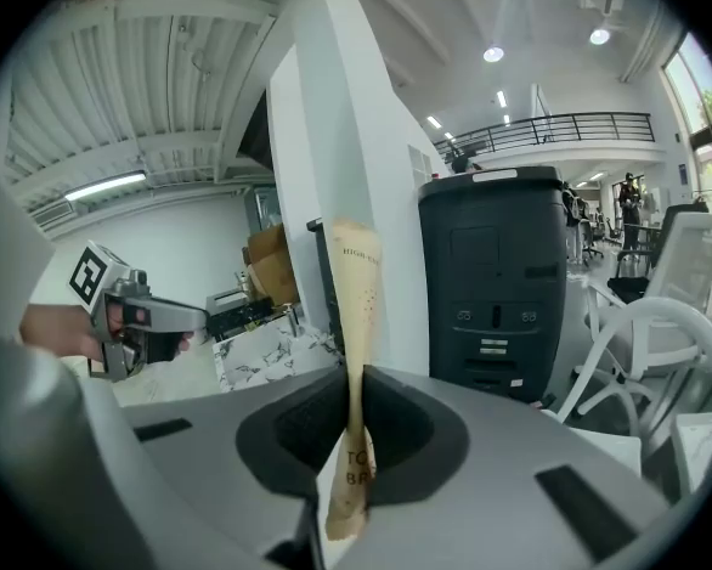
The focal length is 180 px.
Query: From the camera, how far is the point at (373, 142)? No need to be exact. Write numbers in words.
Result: Three hundred ninety millimetres.
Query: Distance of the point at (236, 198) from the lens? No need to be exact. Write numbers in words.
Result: Three thousand one hundred eight millimetres.
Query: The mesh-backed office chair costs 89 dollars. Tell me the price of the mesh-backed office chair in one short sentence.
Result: The mesh-backed office chair costs 89 dollars.
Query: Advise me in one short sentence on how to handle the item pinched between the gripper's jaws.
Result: Grip it gently so that the thin packaging doesn't tear or crumple further.
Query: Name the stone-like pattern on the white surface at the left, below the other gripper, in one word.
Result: Marble
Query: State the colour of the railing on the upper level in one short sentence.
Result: The railing on the upper level is black.
